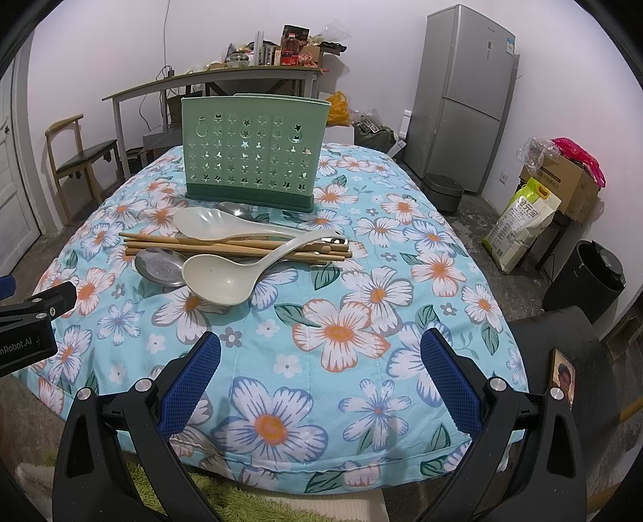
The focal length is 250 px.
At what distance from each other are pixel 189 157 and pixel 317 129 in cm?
17.0

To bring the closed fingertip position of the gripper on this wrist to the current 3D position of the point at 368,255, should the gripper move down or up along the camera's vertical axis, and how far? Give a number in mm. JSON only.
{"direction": "up", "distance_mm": 47}

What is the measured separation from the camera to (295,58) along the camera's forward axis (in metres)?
1.103

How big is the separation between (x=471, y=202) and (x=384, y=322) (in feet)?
6.702

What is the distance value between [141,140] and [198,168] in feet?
6.921

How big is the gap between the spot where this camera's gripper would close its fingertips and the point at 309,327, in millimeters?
57

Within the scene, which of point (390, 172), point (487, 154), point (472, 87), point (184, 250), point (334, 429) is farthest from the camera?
point (487, 154)

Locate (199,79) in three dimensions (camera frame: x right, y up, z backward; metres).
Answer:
(-0.540, 0.847, -0.790)

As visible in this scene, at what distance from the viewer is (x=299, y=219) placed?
11.60 inches

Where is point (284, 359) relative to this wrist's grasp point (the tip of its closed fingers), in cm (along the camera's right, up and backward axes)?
(-2.4, -2.9, -3.1)

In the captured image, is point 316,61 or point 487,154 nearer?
point 316,61

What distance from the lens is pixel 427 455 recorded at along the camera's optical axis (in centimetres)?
11.3

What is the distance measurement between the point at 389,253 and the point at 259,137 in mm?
202

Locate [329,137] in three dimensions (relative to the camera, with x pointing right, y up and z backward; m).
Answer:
(0.086, 0.973, -1.707)

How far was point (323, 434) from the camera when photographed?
123mm

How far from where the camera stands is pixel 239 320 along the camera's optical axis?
18.2 centimetres

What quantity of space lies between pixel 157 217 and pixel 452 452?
372 mm

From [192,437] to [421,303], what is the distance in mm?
213

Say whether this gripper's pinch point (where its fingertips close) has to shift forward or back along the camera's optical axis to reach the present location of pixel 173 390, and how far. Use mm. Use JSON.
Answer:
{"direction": "back", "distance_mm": 66}

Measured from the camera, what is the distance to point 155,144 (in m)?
1.106

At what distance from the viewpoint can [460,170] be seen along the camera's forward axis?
174.8cm

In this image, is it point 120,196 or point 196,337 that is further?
point 120,196

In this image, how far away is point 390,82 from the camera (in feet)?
5.763

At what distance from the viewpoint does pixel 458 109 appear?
4.546 ft

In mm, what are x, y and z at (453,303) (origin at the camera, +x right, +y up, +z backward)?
(134, -38, -217)

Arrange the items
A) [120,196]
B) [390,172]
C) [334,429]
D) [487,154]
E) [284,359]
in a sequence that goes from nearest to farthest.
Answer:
1. [334,429]
2. [284,359]
3. [120,196]
4. [390,172]
5. [487,154]
